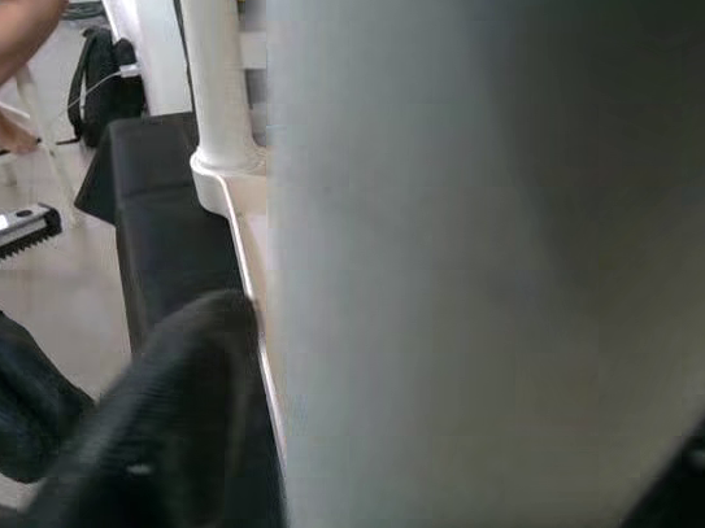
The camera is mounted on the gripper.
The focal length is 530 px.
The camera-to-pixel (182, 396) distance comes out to 6.4cm.
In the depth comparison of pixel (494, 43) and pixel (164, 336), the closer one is pixel (494, 43).
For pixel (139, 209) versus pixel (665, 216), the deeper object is pixel (139, 209).
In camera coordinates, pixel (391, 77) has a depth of 5.7cm.
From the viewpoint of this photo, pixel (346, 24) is 6.2cm away.
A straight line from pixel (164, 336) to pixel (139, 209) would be 36.7cm long.
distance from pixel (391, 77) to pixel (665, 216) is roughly 3.1cm
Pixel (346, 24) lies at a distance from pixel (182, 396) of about 4.9cm.
